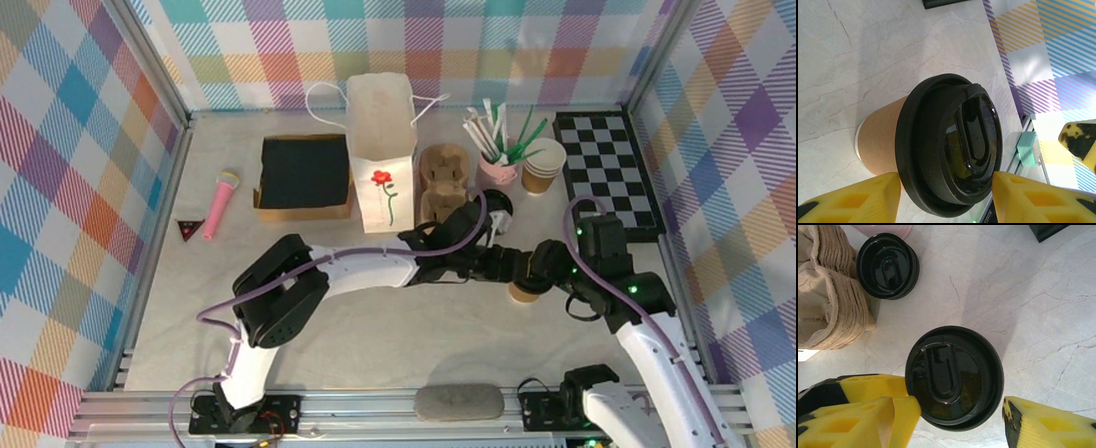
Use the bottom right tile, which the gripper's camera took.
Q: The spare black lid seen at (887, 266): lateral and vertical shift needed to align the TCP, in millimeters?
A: Left by 90 mm / up by 47 mm
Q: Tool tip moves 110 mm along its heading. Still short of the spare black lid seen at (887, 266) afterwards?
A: Yes
